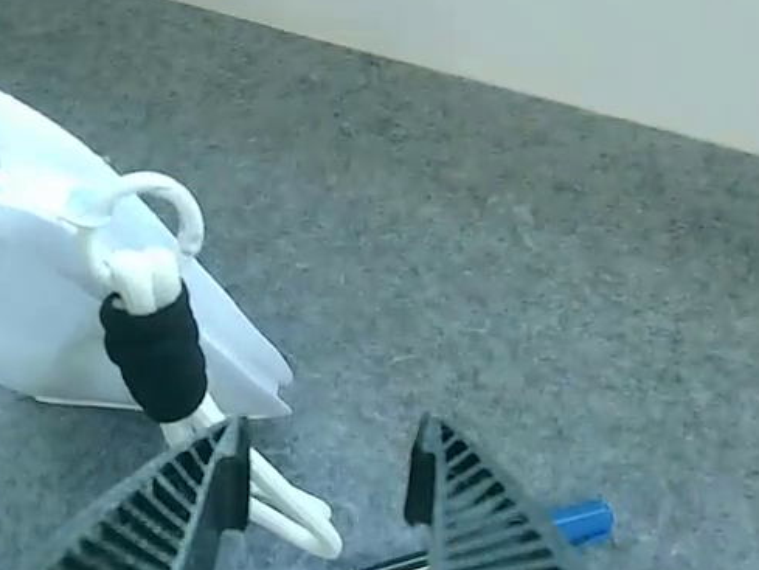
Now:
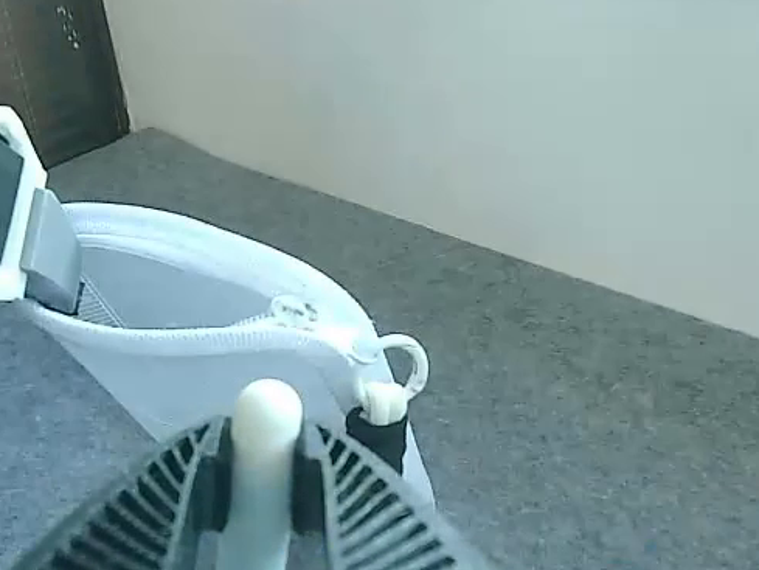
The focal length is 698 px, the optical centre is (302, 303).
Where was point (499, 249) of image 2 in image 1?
[358, 46]
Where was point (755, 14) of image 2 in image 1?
out of view
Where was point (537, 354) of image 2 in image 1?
[405, 172]
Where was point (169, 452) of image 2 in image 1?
on the gripper
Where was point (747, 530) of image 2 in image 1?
[632, 345]
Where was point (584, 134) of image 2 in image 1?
out of view
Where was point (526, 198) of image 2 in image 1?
out of view
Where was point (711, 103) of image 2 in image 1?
out of view
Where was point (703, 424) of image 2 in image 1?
[585, 231]
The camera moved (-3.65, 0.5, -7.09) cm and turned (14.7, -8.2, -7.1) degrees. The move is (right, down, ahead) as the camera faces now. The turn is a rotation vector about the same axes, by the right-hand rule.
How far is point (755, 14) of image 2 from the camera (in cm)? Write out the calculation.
Same point in image 1: out of view, so can't triangulate
Depth by eye ~ 37.6 cm
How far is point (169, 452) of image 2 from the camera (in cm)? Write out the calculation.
Same point in image 1: it moves with the camera, so can't triangulate
Depth by eye ~ 11.5 cm
